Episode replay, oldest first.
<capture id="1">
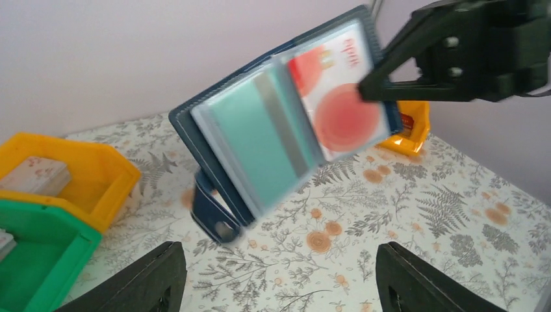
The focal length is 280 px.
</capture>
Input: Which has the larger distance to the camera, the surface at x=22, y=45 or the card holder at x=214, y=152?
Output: the surface at x=22, y=45
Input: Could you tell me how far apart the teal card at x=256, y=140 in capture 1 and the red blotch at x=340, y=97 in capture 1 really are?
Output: 71 mm
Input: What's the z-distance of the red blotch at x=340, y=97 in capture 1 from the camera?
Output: 208 mm
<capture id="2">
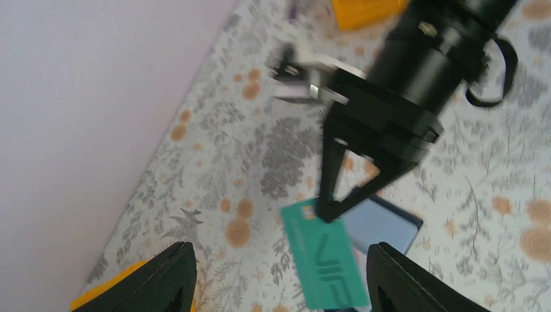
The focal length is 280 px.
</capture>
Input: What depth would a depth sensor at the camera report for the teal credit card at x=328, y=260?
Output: 216 mm
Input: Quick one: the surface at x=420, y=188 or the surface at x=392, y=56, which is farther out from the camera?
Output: the surface at x=420, y=188
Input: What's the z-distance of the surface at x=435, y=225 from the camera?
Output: 372 mm
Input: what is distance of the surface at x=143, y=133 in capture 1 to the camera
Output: 582 mm
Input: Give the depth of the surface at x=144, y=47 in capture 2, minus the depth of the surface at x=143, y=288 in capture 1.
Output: 456 mm
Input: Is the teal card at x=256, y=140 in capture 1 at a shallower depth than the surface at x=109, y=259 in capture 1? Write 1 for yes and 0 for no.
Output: 1
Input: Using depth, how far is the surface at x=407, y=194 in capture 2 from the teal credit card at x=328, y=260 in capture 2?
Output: 235 mm
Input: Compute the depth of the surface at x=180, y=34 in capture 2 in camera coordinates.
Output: 584 mm
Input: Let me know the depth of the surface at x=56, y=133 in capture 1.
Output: 535 mm
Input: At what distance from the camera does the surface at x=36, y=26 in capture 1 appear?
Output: 423 mm
